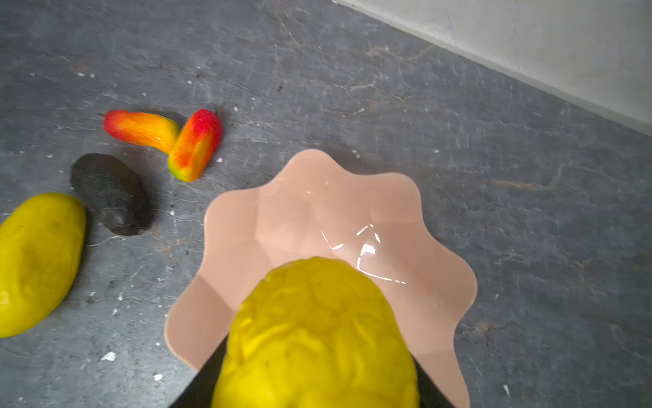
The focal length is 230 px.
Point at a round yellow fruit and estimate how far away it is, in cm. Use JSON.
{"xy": [318, 349], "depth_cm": 5.8}
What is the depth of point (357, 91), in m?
0.314
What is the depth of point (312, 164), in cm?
21.9
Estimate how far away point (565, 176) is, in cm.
30.4
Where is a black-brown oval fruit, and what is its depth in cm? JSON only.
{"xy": [107, 184], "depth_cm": 22.6}
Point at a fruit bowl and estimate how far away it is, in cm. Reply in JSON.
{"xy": [327, 211], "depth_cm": 24.5}
